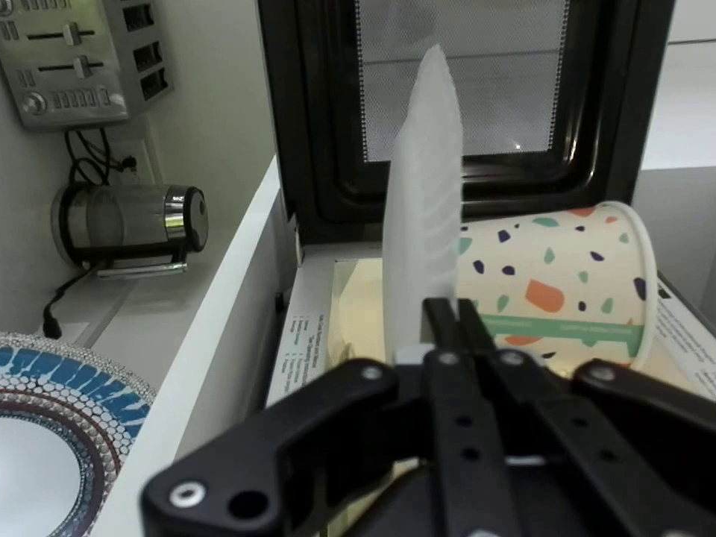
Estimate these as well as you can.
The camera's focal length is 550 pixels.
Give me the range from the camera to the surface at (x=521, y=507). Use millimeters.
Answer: 85 mm
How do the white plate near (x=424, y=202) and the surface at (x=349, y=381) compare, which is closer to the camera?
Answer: the surface at (x=349, y=381)
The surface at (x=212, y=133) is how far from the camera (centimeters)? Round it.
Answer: 119 cm
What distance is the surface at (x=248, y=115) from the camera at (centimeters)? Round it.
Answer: 117 cm
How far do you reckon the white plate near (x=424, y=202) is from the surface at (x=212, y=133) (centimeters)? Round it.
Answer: 109 cm
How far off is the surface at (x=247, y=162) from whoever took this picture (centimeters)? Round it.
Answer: 122 cm
